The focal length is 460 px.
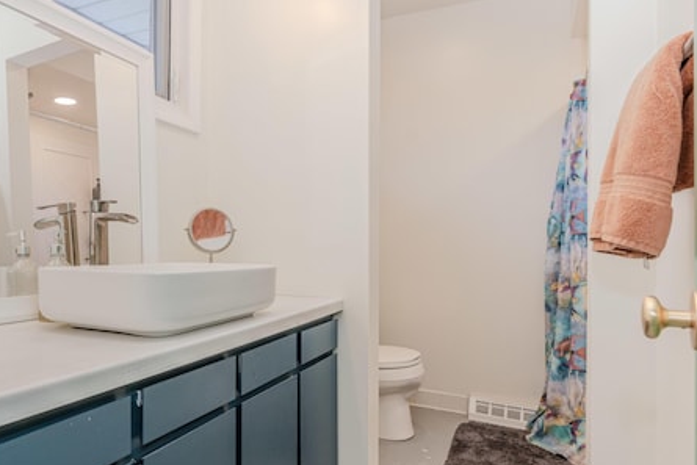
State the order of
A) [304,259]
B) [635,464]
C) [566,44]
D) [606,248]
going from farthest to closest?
[566,44] → [304,259] → [635,464] → [606,248]

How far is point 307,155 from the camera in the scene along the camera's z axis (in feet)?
5.84

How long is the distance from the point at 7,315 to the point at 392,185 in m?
2.33

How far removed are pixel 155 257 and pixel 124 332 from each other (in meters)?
0.66

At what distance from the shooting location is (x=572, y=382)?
2288 mm

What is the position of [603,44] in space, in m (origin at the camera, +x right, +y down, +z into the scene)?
(0.73, -0.54, 1.40)

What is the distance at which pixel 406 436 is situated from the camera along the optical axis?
7.89 feet

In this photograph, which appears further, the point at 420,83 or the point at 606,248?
the point at 420,83

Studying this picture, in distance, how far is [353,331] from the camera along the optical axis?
169cm

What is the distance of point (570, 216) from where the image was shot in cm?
230

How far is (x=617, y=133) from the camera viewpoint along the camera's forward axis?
1.07m

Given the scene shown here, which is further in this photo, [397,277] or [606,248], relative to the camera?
[397,277]

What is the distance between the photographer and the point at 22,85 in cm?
120

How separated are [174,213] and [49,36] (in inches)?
27.5

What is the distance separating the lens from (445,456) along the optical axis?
2225 mm

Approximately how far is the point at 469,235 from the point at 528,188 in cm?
42

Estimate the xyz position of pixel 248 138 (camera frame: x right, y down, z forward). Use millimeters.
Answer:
(-423, -389, 1898)

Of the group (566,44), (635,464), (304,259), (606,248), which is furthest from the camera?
(566,44)

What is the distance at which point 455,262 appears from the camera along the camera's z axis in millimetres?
2870

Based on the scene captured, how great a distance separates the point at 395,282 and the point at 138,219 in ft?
6.03

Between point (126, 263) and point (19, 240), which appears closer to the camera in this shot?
point (19, 240)

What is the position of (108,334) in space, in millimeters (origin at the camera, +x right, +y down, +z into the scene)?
(-555, 235, 1006)

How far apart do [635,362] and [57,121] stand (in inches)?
71.2
